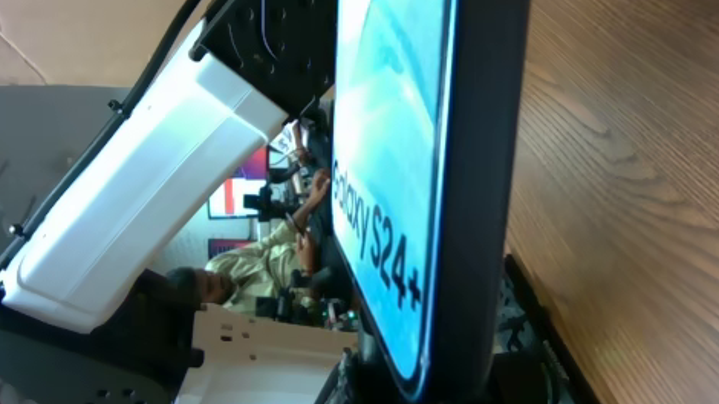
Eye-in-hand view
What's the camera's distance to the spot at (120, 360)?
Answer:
319 millimeters
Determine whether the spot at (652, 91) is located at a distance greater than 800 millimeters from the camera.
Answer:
no
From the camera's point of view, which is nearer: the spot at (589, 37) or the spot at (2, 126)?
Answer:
the spot at (589, 37)
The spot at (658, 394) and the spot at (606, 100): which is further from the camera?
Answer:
the spot at (606, 100)
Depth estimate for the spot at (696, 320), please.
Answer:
333 millimeters
